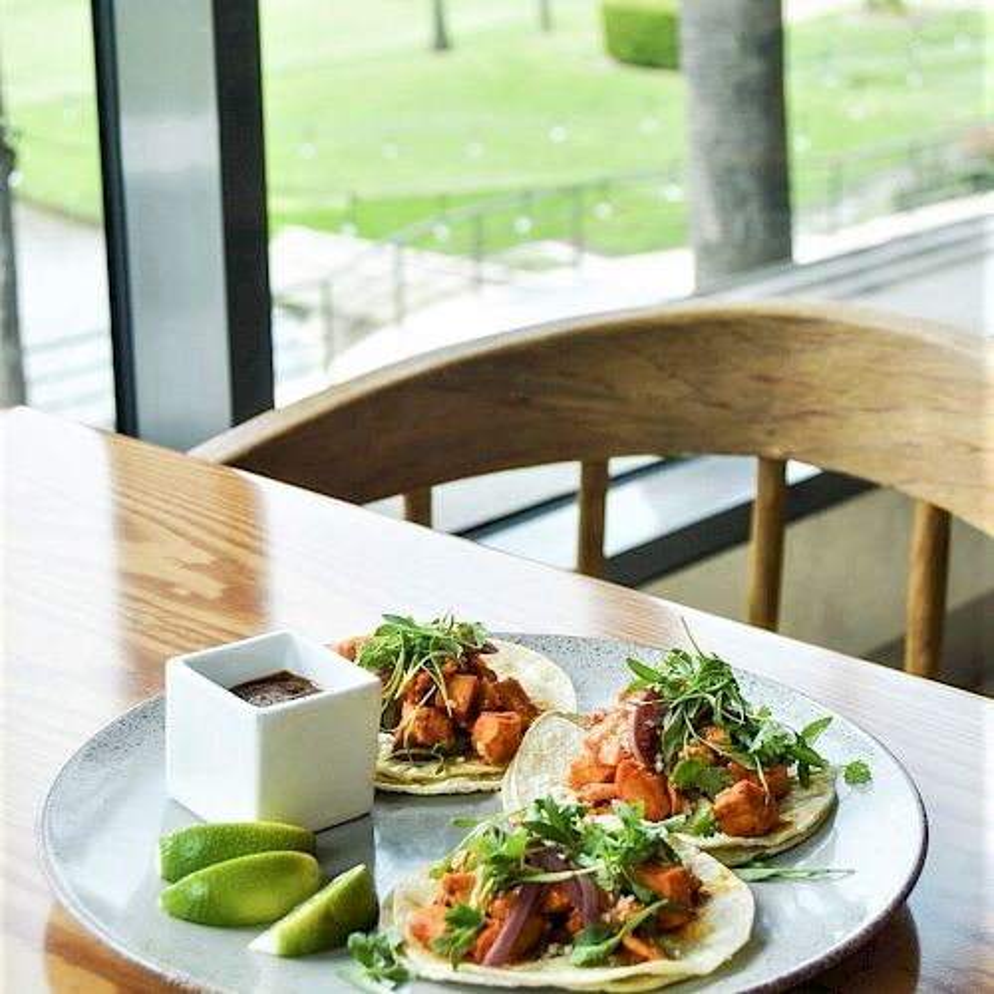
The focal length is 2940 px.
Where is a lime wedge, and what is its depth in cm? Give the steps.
Pixel: (243, 889)
Opposite edges: (160, 905), (319, 873)
Size in pixels = √((319 − 160)² + (905 − 873)²) = 162 px
Actual size ≈ 5.1 cm
Distance = focal length × actual size / size in pixels = 2940 × 5.1 / 162 = 92.6 cm
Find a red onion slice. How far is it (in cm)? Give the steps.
Pixel: (513, 925)
Opposite edges: (492, 965), (537, 883)
Size in pixels = √((537 − 492)² + (965 − 883)²) = 94 px
Actual size ≈ 2.8 cm
Distance = focal length × actual size / size in pixels = 2940 × 2.8 / 94 = 87.6 cm
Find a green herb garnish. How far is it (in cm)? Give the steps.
Pixel: (573, 845)
Opposite edges: (432, 875), (682, 824)
Size in pixels = √((682 − 432)² + (875 − 824)²) = 255 px
Actual size ≈ 8.0 cm
Distance = focal length × actual size / size in pixels = 2940 × 8.0 / 255 = 92.2 cm
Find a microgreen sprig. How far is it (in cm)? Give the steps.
Pixel: (726, 710)
Opposite edges: (629, 668), (826, 768)
Size in pixels = √((826 − 629)² + (768 − 668)²) = 221 px
Actual size ≈ 7.6 cm
Distance = focal length × actual size / size in pixels = 2940 × 7.6 / 221 = 101.1 cm
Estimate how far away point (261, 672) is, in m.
1.029
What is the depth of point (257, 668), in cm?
102.8
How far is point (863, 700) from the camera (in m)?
1.130
